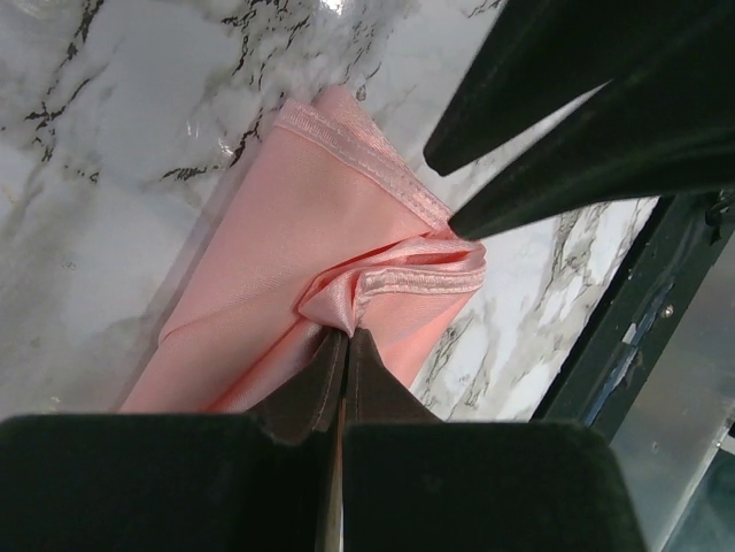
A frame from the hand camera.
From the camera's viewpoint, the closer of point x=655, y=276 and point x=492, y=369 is point x=492, y=369.
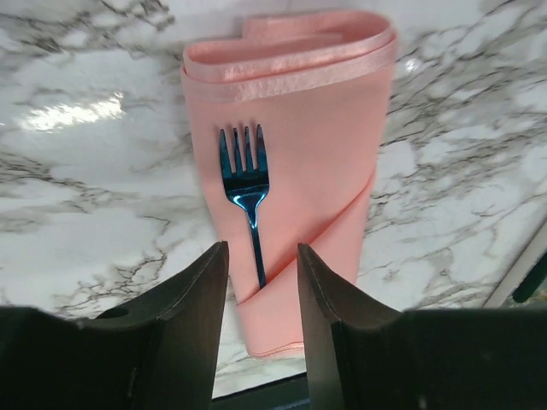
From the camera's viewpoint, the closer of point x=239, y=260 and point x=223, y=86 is point x=223, y=86.
